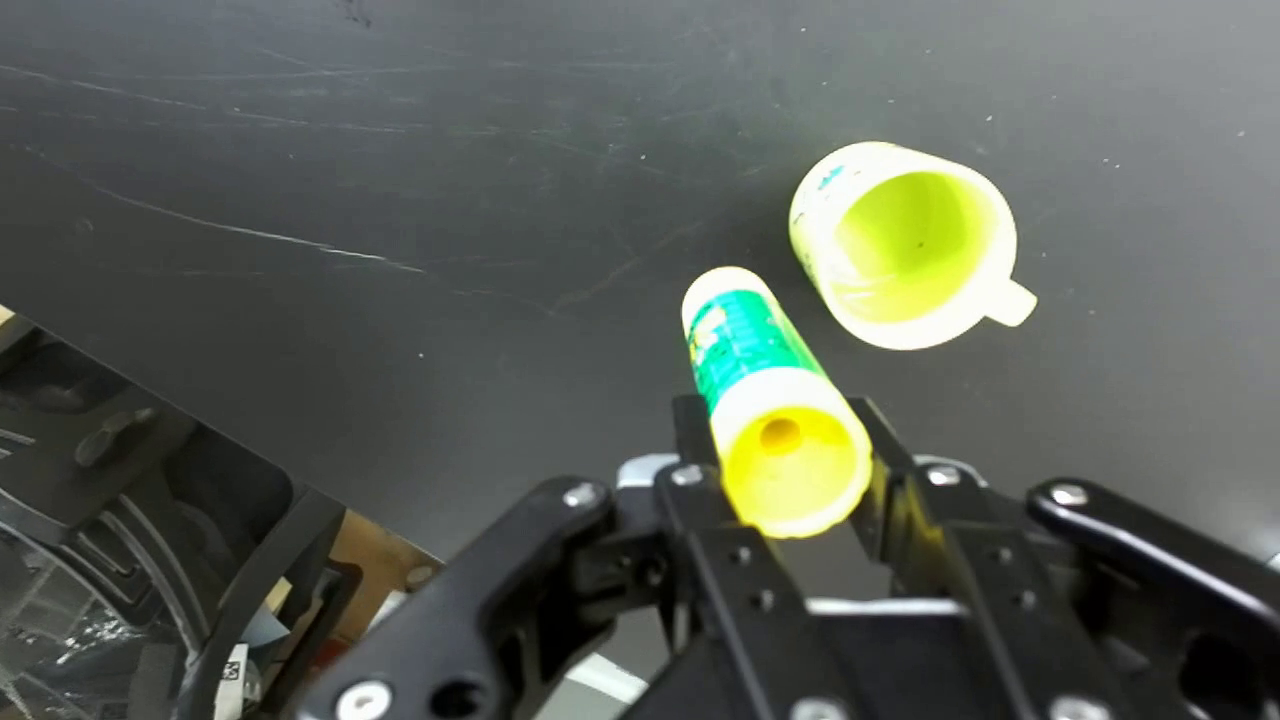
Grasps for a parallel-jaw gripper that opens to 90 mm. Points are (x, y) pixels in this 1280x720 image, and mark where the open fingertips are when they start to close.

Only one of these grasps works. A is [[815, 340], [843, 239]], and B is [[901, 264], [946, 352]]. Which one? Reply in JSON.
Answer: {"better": "B", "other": "slips"}

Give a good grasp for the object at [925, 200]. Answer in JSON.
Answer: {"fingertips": [[810, 301], [923, 139]]}

